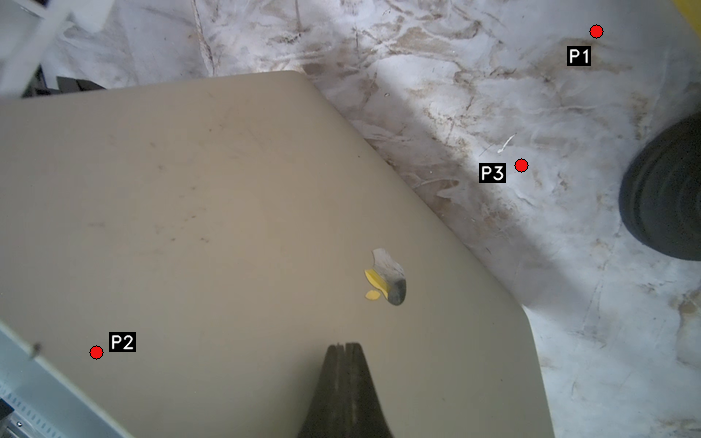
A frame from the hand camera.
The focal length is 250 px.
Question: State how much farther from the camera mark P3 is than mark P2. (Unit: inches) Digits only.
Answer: 6.0

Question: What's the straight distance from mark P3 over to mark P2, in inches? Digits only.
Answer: 10.9

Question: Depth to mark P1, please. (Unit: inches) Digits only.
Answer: 7.3

